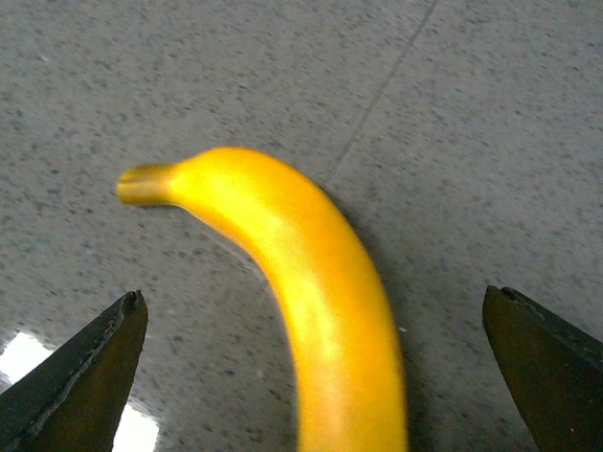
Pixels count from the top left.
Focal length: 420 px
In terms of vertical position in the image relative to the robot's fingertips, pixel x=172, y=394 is further down.
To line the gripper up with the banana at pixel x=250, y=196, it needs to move 1.4 cm left.
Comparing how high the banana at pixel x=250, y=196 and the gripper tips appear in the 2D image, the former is higher.
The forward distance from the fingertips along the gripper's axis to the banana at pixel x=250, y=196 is 5.3 cm.
